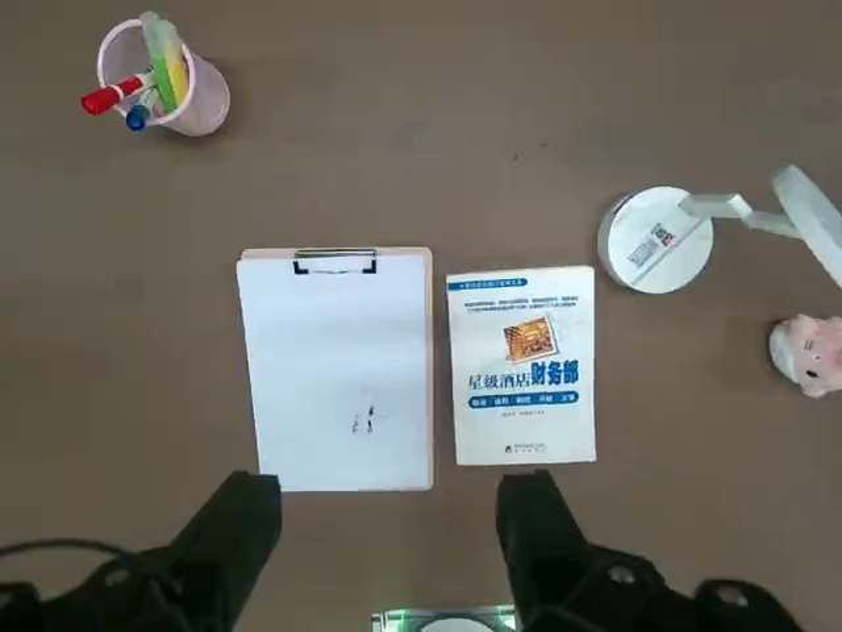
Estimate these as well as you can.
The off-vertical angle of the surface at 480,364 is 87 degrees.
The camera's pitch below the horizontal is 79 degrees.
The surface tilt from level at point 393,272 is 1 degree.
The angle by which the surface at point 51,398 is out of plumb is 90 degrees.
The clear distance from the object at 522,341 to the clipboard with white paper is 0.021 meters.
